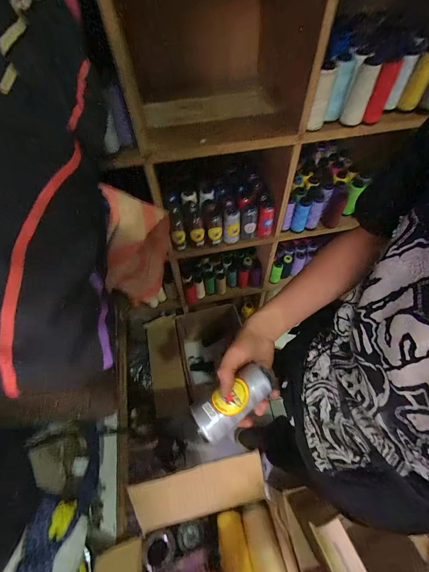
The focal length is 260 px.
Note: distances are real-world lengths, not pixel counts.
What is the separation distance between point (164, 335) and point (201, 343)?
0.207m

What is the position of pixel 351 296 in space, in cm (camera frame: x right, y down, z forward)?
(17.8, 1.4, 33.8)

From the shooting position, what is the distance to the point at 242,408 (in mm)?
323

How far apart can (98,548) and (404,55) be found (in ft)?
3.324

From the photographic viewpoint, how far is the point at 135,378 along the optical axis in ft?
3.406

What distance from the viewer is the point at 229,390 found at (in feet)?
1.071

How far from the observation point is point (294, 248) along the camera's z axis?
3.451 feet

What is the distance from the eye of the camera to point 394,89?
0.553 metres

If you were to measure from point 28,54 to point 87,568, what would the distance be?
59.9 centimetres

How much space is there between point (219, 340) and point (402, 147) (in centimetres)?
95.9

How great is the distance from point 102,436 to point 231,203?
641 millimetres

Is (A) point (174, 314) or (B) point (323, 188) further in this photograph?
(A) point (174, 314)

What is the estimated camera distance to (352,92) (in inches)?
21.12

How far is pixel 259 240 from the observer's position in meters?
0.827

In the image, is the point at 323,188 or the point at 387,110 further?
the point at 323,188

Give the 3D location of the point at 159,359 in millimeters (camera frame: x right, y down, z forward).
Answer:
(-232, 310, 1091)

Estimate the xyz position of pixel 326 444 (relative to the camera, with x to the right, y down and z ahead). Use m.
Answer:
(0.141, 0.201, 0.330)

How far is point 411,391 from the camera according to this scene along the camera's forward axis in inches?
8.44

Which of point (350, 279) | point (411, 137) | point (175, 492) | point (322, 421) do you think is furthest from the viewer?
point (411, 137)

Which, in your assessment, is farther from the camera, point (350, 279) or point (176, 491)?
point (176, 491)

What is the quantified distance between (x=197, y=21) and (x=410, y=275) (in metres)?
0.333

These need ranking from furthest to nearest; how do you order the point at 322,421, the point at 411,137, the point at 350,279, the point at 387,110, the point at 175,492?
the point at 411,137 → the point at 387,110 → the point at 175,492 → the point at 350,279 → the point at 322,421

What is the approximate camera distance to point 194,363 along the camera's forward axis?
49.09 inches
